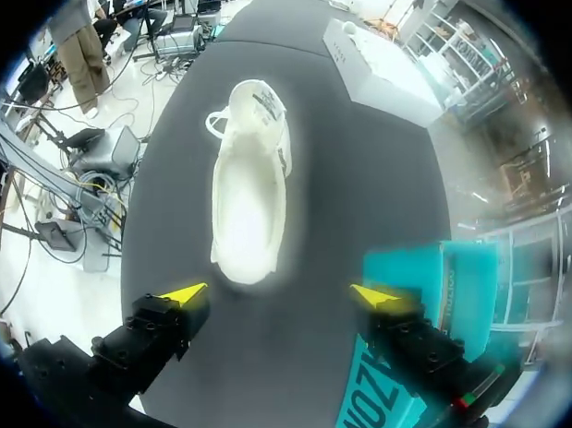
The extra depth of point [420, 221] over point [146, 343] is 312 mm.
In this photo, of point [404, 146] and point [347, 264], the more distant one is point [404, 146].
In terms of distance to the camera, between point [115, 218] and point [370, 369] the larger belongs to point [115, 218].
